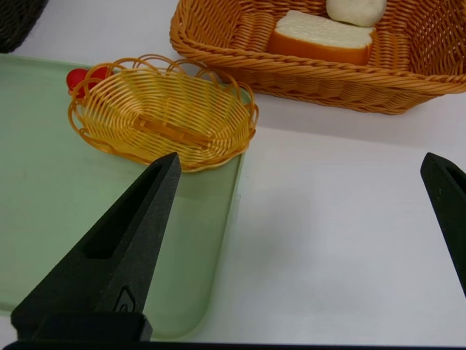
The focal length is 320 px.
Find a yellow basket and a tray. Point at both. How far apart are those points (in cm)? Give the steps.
Yellow basket: at (162, 116), depth: about 33.7 cm
Tray: at (17, 203), depth: about 31.0 cm
Gap in the image plane: about 16.4 cm
Depth gap = 33.7 - 31.0 = 2.7 cm
Straight-line distance = sqrt(gap in the image plane^2 + depth gap^2) = sqrt(16.4^2 + 2.7^2) = 16.6 cm
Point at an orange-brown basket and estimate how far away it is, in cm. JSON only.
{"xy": [347, 80], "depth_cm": 28.4}
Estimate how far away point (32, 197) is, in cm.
31.4
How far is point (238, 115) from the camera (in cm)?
32.3
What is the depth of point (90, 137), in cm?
28.7
